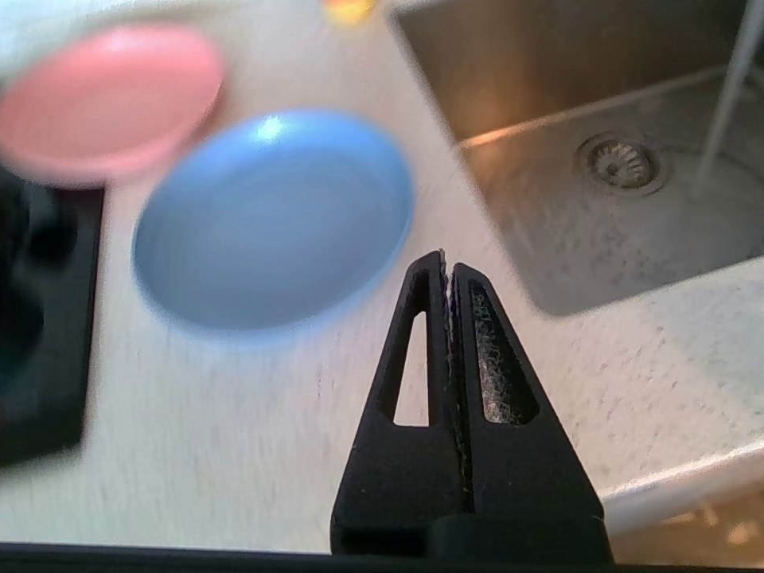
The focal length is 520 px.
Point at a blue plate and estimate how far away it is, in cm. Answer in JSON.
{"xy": [272, 220], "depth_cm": 39.2}
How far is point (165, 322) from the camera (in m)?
0.357
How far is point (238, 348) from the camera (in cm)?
33.8
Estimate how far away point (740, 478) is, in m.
0.296
